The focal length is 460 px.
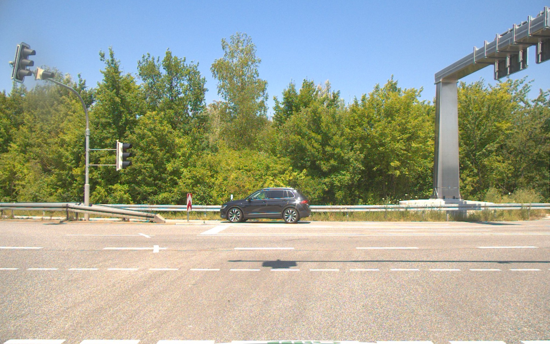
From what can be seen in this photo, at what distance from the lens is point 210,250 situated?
414 inches

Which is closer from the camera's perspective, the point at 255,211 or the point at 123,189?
the point at 255,211

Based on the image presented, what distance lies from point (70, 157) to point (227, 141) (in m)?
13.9

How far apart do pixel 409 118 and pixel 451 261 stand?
64.0 ft

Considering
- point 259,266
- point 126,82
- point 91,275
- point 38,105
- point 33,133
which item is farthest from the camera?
point 38,105

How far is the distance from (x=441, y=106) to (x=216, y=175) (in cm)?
1400

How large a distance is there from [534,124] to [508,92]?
3.14m

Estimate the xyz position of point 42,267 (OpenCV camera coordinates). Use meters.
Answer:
(-4.26, 1.68, 8.32)

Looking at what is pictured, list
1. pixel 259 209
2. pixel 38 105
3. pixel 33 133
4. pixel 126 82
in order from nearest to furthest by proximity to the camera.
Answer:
1. pixel 259 209
2. pixel 126 82
3. pixel 33 133
4. pixel 38 105

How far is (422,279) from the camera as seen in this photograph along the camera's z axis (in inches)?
280

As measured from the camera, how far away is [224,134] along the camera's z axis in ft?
133

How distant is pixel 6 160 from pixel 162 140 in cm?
1681

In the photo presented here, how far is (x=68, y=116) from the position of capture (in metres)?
34.1

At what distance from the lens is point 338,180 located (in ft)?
94.9

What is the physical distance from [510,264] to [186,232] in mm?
10069

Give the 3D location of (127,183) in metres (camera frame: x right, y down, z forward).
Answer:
(-10.05, 0.87, 30.49)

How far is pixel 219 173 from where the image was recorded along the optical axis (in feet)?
96.6

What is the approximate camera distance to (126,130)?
31.4 m

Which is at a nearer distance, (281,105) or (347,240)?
(347,240)

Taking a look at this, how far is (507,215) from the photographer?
24.8 m

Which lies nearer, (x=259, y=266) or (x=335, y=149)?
(x=259, y=266)

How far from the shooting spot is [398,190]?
29352mm

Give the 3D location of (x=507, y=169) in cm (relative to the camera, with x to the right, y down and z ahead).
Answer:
(1766, 3, 3578)
